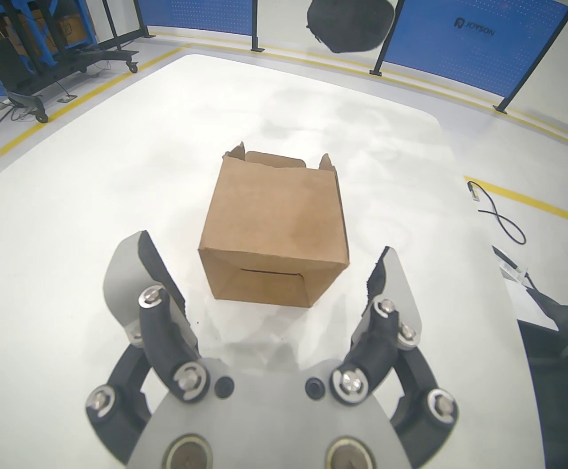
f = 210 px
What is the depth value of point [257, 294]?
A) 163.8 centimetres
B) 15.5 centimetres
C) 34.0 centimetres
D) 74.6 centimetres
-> B
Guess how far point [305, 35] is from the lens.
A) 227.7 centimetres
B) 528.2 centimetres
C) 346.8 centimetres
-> A
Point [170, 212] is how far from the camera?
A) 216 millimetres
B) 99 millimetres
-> A
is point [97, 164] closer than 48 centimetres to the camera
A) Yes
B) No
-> A
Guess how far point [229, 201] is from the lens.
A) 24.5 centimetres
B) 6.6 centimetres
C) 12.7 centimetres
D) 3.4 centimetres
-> C
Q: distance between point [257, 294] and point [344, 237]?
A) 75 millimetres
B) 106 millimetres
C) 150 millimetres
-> A
